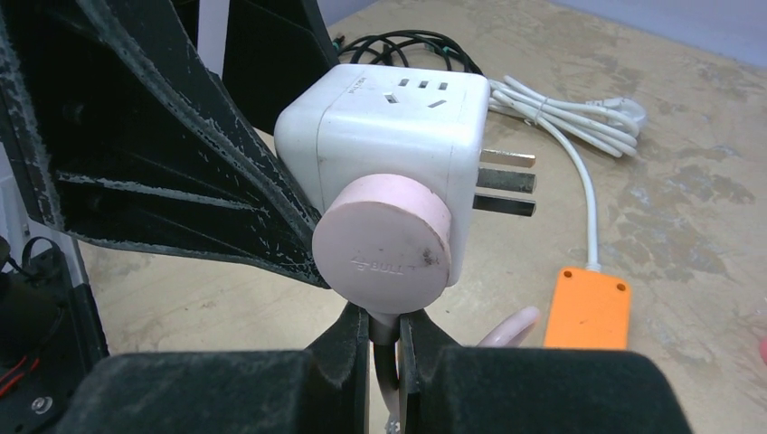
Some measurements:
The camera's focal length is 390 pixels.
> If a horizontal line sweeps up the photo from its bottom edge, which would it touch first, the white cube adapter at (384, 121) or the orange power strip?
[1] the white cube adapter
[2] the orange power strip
[2]
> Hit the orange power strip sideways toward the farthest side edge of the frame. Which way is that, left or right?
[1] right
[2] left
[2]
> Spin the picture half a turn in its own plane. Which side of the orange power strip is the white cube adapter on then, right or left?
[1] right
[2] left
[1]
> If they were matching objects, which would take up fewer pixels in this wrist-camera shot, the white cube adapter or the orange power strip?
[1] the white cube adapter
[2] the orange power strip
[2]
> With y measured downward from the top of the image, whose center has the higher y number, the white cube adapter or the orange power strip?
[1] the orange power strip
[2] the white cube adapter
[1]
